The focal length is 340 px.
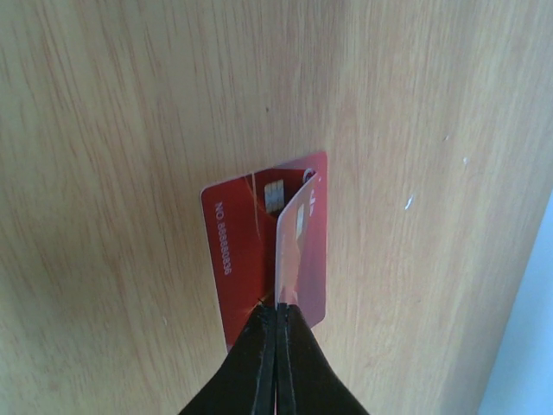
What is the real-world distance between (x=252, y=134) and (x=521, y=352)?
1.807 ft

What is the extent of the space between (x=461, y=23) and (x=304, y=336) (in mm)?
168

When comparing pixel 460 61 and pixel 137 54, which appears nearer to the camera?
pixel 137 54

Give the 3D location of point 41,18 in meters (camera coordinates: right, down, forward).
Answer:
(-0.046, -0.037, 0.067)

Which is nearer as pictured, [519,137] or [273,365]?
[273,365]

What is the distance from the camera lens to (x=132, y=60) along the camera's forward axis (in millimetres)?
79

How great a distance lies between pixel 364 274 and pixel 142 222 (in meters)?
0.122

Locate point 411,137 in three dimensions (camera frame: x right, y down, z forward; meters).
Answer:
(0.067, -0.033, 0.165)

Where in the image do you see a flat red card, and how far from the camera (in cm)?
(238, 260), 11.8 cm

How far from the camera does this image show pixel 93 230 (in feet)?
0.280

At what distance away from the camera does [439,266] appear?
0.786 feet

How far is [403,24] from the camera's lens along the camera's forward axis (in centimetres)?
13.5

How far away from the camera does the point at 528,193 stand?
12.83 inches

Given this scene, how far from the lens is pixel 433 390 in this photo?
0.334 meters

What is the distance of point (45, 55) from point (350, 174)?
0.363ft

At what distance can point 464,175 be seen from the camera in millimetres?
218

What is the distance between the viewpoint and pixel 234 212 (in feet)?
0.364

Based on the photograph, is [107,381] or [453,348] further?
[453,348]
